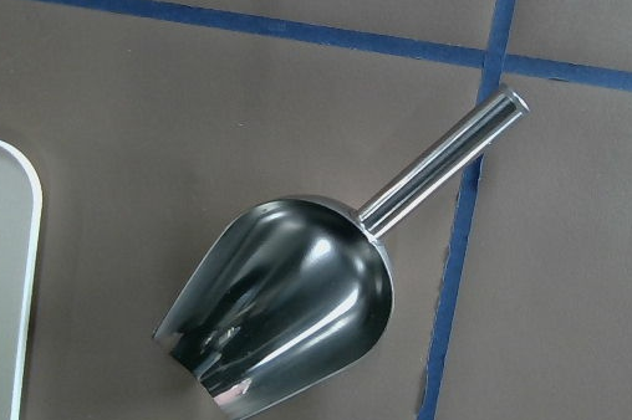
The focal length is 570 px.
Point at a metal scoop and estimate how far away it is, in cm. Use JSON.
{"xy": [285, 301], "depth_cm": 31.0}
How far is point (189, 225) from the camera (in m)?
0.339
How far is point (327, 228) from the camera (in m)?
0.293
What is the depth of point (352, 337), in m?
0.303
